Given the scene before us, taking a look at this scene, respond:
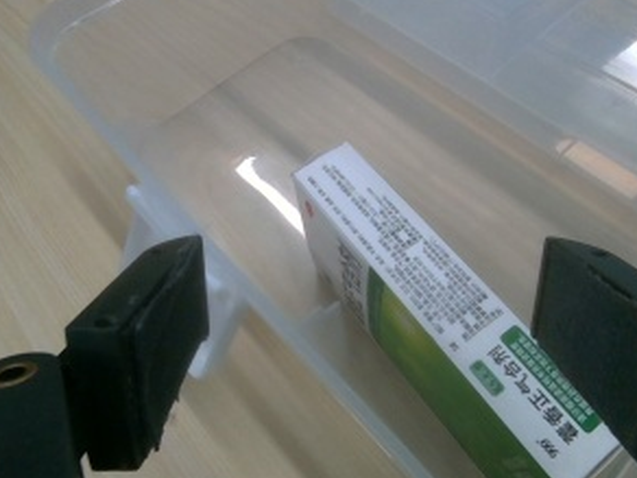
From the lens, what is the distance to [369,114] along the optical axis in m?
0.320

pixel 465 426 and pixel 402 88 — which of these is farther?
pixel 402 88

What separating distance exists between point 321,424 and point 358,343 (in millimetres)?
44

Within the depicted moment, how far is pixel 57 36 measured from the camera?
0.244 meters

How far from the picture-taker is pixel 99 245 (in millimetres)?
293

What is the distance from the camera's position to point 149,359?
0.071 meters

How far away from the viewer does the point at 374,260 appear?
16.6 cm

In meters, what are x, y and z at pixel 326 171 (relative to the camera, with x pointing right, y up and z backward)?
(0.003, 0.026, -0.184)

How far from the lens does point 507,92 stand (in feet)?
1.041

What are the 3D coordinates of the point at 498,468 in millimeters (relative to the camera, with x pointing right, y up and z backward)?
(61, -78, -160)

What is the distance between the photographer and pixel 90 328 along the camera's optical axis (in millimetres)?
65

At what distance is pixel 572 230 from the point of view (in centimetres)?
26.7

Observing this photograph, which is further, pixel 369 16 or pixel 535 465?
pixel 369 16

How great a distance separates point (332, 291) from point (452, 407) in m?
0.108

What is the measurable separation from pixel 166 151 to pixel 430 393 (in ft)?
0.769

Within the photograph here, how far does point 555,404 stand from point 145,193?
0.160m

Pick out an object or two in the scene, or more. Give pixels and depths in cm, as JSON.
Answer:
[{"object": "carton", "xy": [422, 306], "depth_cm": 15.7}]

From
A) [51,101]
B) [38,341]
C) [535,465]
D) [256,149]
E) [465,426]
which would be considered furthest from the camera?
[51,101]
